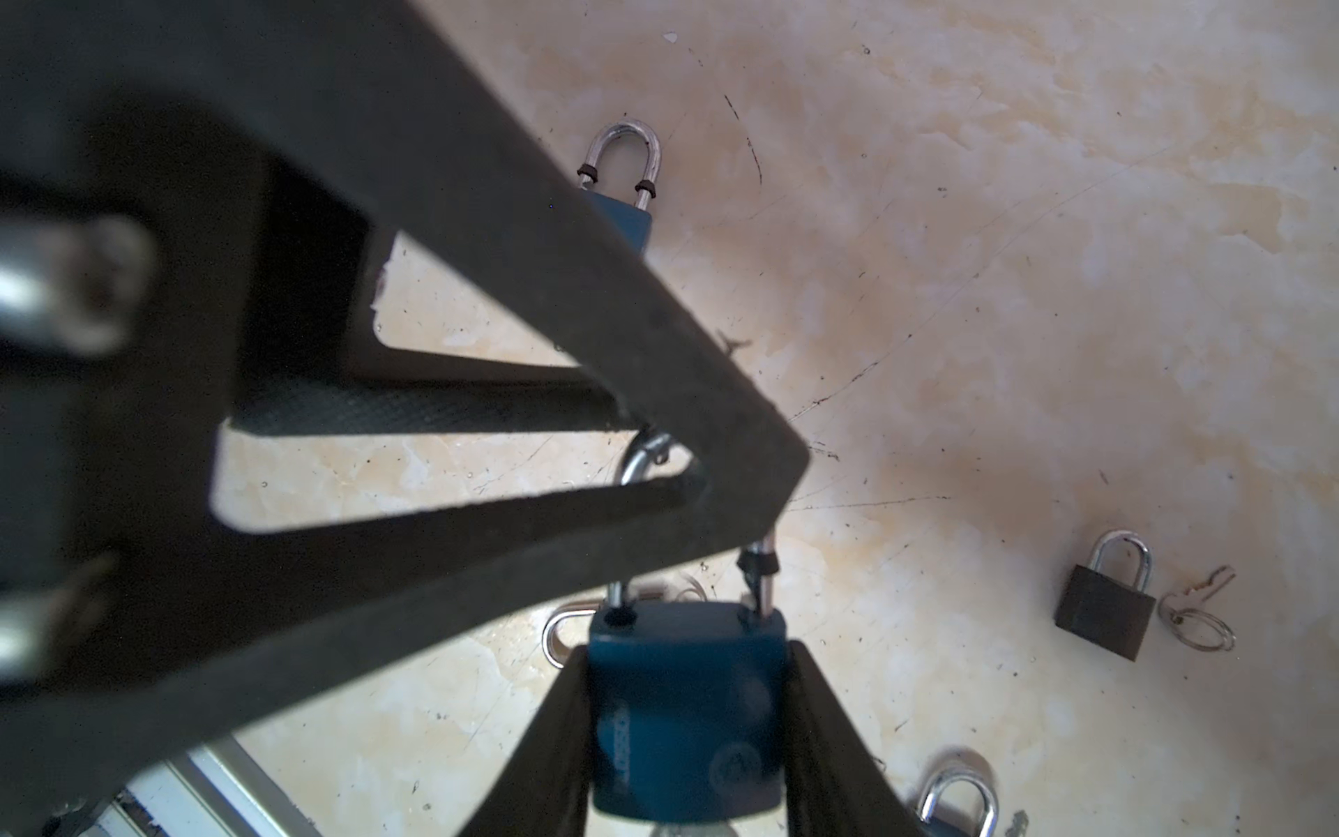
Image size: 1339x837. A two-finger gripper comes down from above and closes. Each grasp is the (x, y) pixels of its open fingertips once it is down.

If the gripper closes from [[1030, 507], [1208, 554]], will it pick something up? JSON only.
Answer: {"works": false, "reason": "slips"}

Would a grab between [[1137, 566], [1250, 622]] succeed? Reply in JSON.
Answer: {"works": false, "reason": "slips"}

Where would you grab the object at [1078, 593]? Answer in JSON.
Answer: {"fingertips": [[1052, 557], [1161, 612]]}

